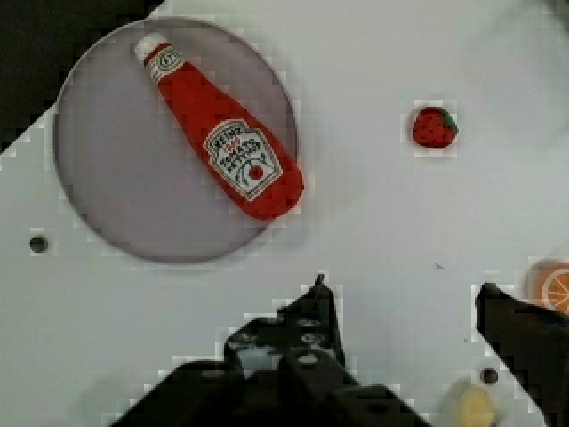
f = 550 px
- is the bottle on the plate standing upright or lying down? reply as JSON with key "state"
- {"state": "lying down"}
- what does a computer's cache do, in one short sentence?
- It keeps frequently used data close at hand so it can be accessed faster.
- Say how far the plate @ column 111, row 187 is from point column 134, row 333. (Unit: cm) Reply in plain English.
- The estimated distance from point column 134, row 333 to the plate @ column 111, row 187 is 14.6 cm.
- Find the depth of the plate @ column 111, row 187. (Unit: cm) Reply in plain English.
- The plate @ column 111, row 187 has a depth from the camera of 53.5 cm.
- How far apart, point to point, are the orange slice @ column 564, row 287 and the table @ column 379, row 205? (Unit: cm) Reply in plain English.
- Measured in 3D, the distance from the orange slice @ column 564, row 287 to the table @ column 379, row 205 is 20.6 cm.
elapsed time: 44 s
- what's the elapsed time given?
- 44 s
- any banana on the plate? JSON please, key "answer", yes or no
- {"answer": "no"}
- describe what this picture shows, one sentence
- A top-down view of a white table with a Heinz ketchup bottle on a round grey plate, a small strawberry, an orange slice and a pale yellow item, with black gripper parts at the bottom and right.
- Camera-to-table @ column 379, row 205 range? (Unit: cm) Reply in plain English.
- In this image, the depth of the table @ column 379, row 205 is roughly 55.8 cm.
